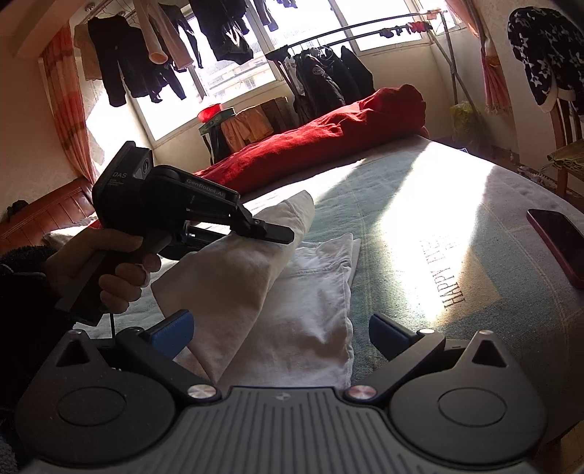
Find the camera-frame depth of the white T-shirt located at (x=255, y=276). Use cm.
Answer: approx. 21.8 centimeters
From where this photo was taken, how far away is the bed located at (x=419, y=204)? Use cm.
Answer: approx. 39.2 centimeters
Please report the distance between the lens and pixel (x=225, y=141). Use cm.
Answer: approx. 194.3 centimeters
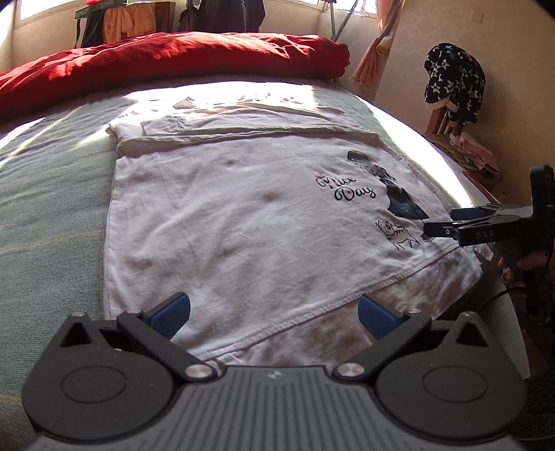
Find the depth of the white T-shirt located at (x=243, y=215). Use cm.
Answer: approx. 23.7 centimeters
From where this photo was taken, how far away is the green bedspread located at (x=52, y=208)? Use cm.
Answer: approx. 20.4 centimeters
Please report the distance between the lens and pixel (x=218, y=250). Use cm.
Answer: approx. 20.4 centimeters
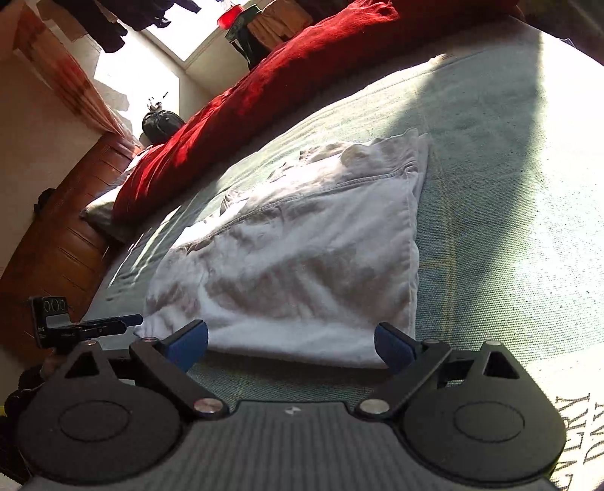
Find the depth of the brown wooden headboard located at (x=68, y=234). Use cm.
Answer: approx. 120.4 centimeters
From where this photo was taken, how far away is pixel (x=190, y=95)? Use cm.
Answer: approx. 221.8 centimeters
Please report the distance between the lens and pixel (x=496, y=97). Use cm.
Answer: approx. 21.0 centimeters
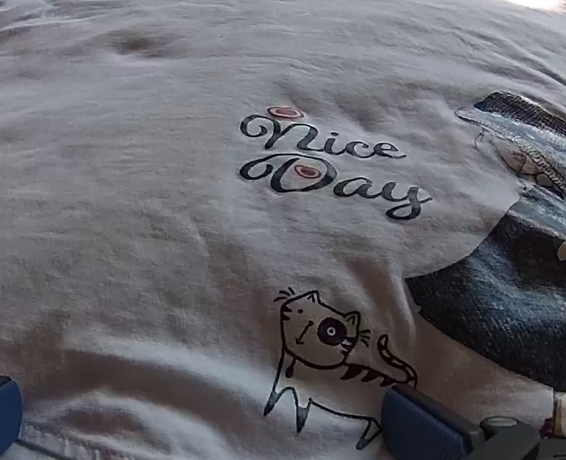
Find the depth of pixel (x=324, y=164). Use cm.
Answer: approx. 20.4 centimeters
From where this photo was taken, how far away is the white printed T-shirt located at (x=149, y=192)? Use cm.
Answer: approx. 18.9 centimeters
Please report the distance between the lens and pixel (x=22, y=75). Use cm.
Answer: approx. 26.4 centimeters
